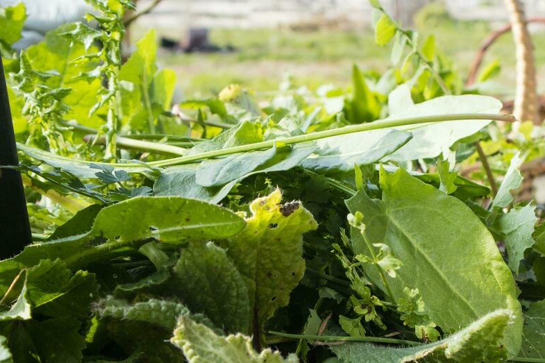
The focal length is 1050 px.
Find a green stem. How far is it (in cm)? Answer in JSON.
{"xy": [313, 137], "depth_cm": 49.1}
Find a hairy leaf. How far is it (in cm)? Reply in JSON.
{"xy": [437, 254], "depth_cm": 49.8}
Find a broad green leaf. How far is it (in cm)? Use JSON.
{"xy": [122, 235], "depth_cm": 45.8}
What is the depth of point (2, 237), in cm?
46.8
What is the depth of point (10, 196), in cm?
46.3
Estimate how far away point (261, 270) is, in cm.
47.0
